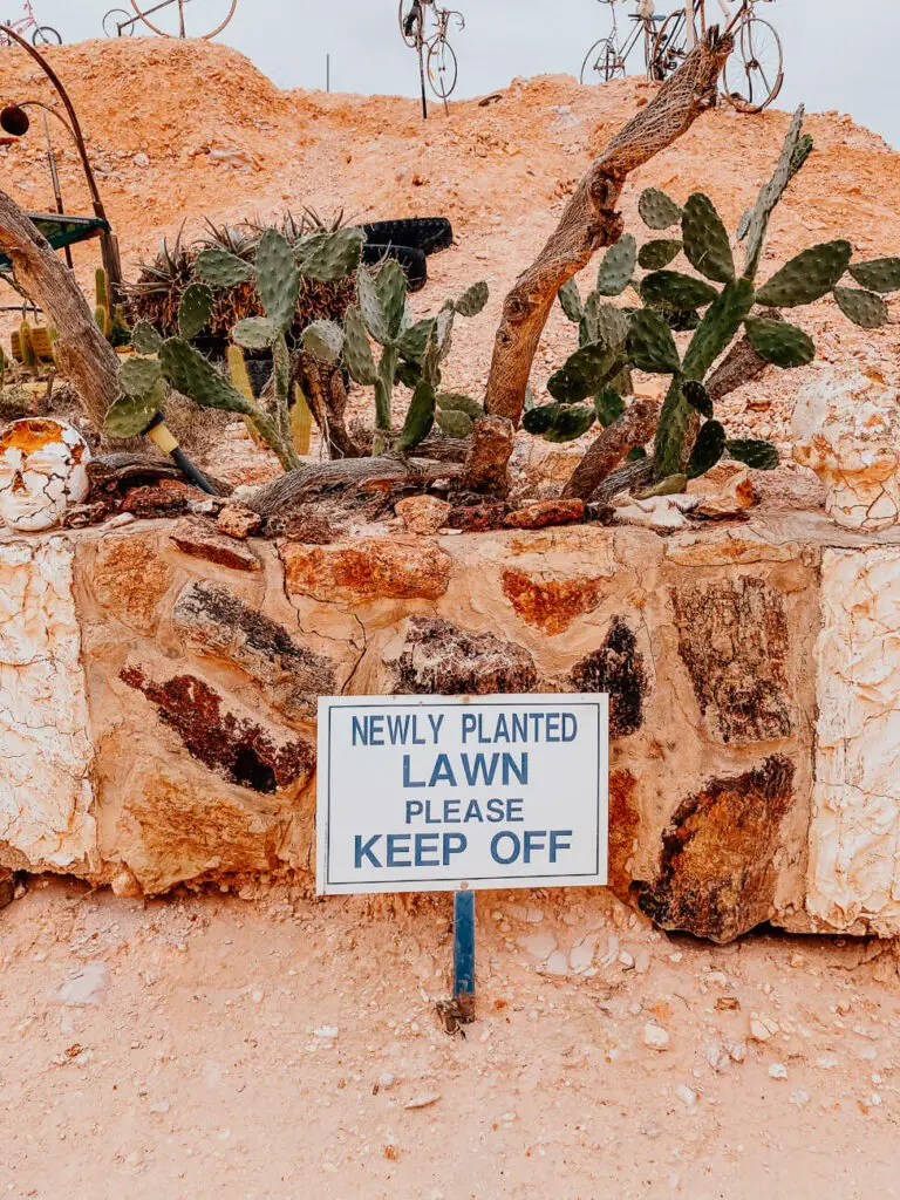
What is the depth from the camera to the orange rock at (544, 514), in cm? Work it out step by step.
Opposite edges: (503, 521), (585, 508)
Physical size parallel to the image plane ≈ 17.4 cm
Size in pixels = √((585 - 503)² + (521 - 508)²) = 83 px
Focal length ≈ 900 px
Distance from the camera = focal length · physical size / size in pixels = 900 · 17.4 / 83 = 188.7 cm
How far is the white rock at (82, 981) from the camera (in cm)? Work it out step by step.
Opposite edges: (57, 1000), (106, 966)
Physical size parallel to the image plane ≈ 11.4 cm
Size in pixels = √((106 - 57)² + (1000 - 966)²) = 60 px
Distance from the camera = focal length · physical size / size in pixels = 900 · 11.4 / 60 = 171.0 cm
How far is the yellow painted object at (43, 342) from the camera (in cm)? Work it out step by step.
Opposite edges: (39, 326), (43, 363)
Physical size parallel to the image plane ≈ 22.7 cm
Size in pixels = √((43 - 39)² + (363 - 326)²) = 37 px
Distance from the camera = focal length · physical size / size in pixels = 900 · 22.7 / 37 = 552.2 cm
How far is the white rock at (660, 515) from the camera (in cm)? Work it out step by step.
Opposite edges: (613, 509), (697, 505)
Physical size parallel to the image plane ≈ 18.4 cm
Size in pixels = √((697 - 613)² + (509 - 505)²) = 84 px
Distance from the camera = focal length · physical size / size in pixels = 900 · 18.4 / 84 = 197.1 cm
